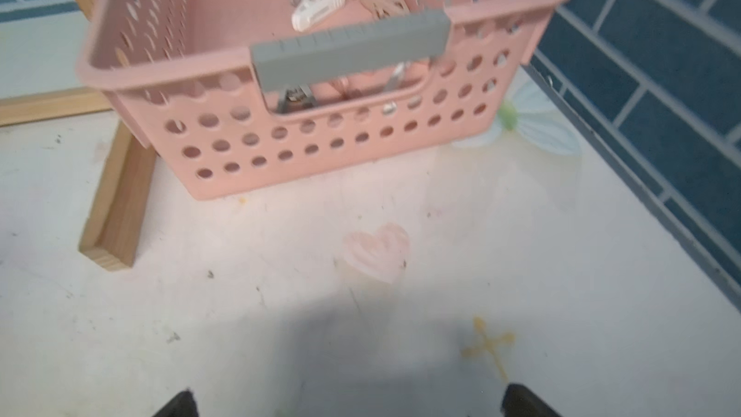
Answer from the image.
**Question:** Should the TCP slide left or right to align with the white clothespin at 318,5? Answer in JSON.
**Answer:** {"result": "left"}

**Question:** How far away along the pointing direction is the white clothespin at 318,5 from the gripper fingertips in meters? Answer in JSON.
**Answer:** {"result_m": 0.272}

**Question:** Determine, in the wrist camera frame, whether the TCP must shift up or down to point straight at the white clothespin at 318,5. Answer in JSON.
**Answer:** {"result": "up"}

